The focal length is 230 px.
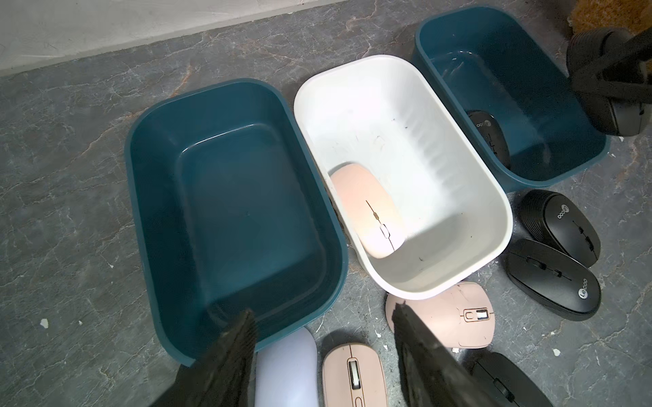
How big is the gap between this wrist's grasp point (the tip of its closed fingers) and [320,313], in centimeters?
9.8

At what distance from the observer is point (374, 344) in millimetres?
239

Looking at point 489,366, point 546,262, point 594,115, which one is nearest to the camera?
point 594,115

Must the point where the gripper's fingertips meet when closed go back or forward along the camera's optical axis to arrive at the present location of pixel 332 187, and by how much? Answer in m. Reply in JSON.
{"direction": "forward", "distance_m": 0.124}

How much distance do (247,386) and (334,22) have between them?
1.487 feet

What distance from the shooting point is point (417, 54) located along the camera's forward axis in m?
0.289

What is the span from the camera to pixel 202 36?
35.9 centimetres

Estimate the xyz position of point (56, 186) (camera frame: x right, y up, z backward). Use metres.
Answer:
(-0.322, 0.008, -0.273)

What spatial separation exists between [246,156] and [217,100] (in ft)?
0.220

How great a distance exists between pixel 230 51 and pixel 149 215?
0.872 ft

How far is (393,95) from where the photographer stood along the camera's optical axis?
12.12 inches

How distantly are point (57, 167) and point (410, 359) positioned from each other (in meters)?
0.420

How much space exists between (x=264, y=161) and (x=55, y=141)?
26.9 centimetres

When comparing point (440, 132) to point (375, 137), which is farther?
point (375, 137)

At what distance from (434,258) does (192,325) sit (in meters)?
0.255

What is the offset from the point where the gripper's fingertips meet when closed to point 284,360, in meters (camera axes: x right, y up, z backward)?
(-0.038, -0.091, -0.112)

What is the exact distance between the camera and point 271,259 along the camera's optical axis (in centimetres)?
25.5

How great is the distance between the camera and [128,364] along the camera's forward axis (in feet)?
0.732

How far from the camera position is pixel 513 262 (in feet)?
0.857

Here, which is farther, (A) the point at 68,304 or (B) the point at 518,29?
(B) the point at 518,29

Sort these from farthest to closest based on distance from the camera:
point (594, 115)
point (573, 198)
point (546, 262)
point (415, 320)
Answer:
point (573, 198), point (546, 262), point (594, 115), point (415, 320)

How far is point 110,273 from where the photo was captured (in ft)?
0.810

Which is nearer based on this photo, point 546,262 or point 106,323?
point 106,323

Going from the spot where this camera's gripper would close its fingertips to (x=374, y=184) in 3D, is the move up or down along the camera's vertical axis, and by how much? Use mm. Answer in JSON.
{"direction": "up", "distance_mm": 61}

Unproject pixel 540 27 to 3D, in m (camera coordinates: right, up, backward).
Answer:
(0.389, 0.282, -0.412)

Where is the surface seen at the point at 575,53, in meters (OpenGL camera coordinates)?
(0.218, 0.114, -0.199)

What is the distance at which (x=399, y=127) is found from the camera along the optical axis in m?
0.319
